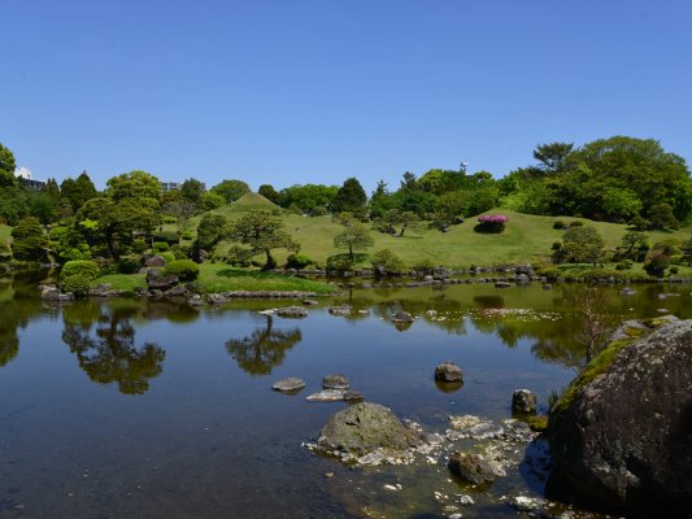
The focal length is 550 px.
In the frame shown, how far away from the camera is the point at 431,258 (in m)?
65.4

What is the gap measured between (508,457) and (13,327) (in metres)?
29.5

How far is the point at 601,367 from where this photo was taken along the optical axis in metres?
12.8

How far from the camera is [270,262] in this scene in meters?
54.3

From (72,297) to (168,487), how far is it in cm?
3429

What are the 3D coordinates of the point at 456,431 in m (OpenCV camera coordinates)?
(3.33, 5.19, 16.71)

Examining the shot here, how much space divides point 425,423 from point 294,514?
6.56 m

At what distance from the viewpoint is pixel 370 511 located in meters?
12.0

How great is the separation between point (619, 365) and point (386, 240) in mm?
60093

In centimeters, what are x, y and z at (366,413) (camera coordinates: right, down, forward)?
(60, 447, 1604)

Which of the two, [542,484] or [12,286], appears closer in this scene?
[542,484]

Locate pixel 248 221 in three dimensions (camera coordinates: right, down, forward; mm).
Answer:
(-8859, -3481, 50088)

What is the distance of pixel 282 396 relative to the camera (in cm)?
2014

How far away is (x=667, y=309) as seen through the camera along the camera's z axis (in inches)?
1510

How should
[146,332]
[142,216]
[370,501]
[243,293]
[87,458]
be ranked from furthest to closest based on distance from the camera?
[142,216], [243,293], [146,332], [87,458], [370,501]

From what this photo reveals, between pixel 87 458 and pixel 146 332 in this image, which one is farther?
pixel 146 332

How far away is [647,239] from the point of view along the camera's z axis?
68327 mm

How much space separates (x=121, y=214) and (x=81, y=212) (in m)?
12.1

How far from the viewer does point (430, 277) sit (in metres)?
57.6

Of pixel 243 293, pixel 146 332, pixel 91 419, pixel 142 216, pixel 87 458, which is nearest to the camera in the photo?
pixel 87 458

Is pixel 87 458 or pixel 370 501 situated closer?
pixel 370 501

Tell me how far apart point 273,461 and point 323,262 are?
48983 mm

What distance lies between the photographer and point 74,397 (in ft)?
65.6
